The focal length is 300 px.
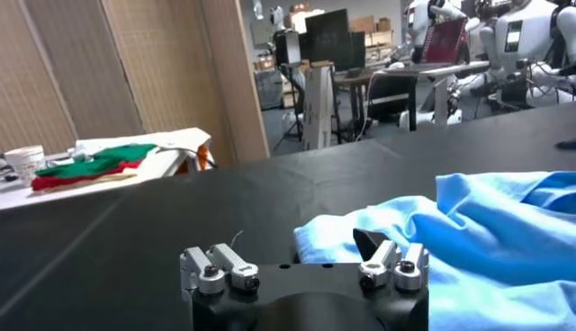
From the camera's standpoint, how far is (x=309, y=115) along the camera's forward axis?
2913mm

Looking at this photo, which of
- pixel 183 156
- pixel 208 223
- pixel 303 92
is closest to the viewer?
pixel 208 223

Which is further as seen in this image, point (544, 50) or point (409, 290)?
point (544, 50)

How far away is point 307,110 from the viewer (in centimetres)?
297.9

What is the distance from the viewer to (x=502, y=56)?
5.635 ft

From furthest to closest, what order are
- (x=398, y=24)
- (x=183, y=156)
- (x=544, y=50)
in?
1. (x=398, y=24)
2. (x=544, y=50)
3. (x=183, y=156)

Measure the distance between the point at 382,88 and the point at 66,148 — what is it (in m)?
3.33

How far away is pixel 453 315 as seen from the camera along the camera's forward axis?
18.2 centimetres

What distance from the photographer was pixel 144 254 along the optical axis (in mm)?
367

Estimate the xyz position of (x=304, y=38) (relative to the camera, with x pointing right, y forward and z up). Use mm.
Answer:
(157, 2818, 1224)

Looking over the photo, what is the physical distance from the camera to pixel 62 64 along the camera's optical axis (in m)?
1.63

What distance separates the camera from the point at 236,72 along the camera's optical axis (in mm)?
1547

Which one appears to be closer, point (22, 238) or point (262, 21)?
point (22, 238)

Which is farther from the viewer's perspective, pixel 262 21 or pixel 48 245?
pixel 262 21

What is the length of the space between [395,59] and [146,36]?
95.22 inches

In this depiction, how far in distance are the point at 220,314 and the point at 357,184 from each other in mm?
349

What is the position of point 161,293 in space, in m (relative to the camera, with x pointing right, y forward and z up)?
(-0.127, 0.295, -0.128)

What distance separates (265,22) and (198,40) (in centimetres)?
513.6

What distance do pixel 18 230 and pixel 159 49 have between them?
1344 mm

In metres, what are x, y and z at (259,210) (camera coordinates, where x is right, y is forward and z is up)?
(-0.041, 0.426, -0.063)

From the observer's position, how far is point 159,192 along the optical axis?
1.801ft

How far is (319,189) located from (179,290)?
239 millimetres

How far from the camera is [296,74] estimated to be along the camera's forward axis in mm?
3733
